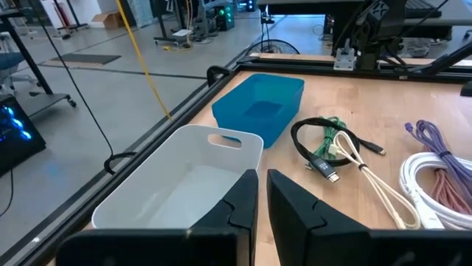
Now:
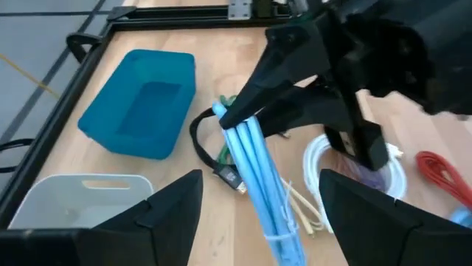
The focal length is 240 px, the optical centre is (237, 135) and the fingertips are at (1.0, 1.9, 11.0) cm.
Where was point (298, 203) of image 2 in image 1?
[388, 197]
